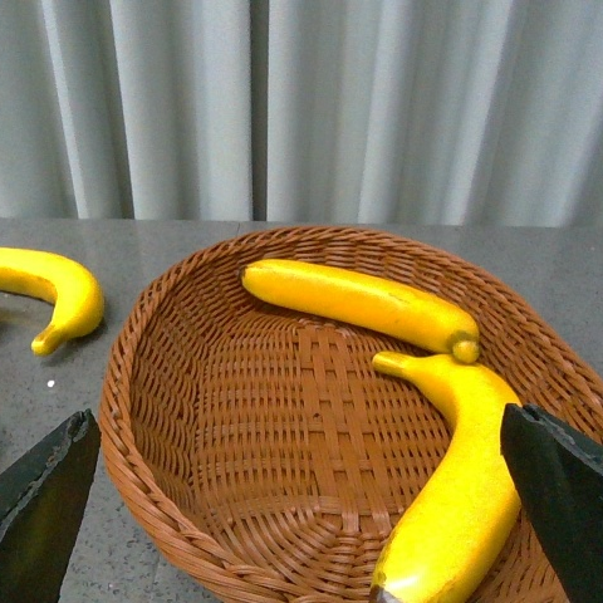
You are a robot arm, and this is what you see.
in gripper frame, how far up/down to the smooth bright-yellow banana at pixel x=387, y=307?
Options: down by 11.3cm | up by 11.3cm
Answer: down by 11.3cm
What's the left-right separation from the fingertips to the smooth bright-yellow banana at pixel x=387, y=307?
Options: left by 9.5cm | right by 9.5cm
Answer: right by 9.5cm
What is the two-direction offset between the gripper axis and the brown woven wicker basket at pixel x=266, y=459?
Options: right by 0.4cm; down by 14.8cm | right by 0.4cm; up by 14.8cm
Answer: right by 0.4cm; down by 14.8cm
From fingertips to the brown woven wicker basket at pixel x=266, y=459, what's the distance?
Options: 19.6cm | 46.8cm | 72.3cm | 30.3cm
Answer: 19.6cm
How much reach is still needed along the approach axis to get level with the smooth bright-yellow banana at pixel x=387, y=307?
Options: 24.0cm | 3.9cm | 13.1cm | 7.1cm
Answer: 24.0cm
